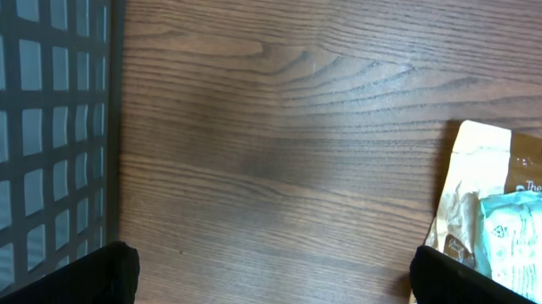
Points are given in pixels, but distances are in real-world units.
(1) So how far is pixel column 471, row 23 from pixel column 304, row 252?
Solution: 254 mm
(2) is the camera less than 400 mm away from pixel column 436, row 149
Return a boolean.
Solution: true
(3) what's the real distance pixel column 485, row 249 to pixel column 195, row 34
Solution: 300 mm
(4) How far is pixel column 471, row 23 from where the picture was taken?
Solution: 241 mm
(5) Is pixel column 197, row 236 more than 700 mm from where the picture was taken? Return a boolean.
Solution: false
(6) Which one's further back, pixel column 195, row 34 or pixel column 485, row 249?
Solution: pixel column 195, row 34
